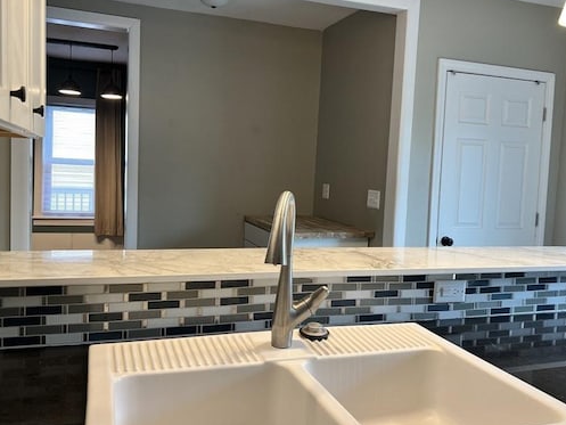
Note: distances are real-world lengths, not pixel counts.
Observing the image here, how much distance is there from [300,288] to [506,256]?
0.81 metres

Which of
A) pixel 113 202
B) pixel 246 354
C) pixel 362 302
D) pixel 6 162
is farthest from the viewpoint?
pixel 113 202

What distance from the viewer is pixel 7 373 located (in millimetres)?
1147

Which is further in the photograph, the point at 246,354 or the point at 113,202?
the point at 113,202

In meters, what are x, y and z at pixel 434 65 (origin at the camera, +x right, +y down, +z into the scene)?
(0.94, -0.91, 3.26)

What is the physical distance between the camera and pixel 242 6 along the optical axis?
3.78 meters

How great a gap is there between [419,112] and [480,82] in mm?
488

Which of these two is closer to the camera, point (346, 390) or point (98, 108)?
point (346, 390)

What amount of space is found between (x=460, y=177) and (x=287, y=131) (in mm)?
1493

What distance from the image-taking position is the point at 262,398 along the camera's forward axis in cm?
111

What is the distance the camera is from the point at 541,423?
3.11 feet

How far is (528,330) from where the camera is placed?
1574mm

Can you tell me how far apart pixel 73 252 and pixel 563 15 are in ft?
5.91

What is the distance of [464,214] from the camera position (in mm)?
3453

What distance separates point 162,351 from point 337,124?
310cm

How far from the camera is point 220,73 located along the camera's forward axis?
4099 mm

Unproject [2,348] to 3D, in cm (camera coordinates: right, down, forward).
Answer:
(-65, 31, 126)

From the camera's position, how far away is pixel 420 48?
10.6 feet

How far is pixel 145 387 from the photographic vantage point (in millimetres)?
1041

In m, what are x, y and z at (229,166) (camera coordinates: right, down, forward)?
(-0.42, -0.36, 4.19)

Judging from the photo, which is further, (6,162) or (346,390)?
(6,162)

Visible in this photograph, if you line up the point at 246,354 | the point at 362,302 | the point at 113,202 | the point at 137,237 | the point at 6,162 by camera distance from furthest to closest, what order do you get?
1. the point at 113,202
2. the point at 137,237
3. the point at 6,162
4. the point at 362,302
5. the point at 246,354

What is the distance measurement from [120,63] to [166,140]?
115 inches
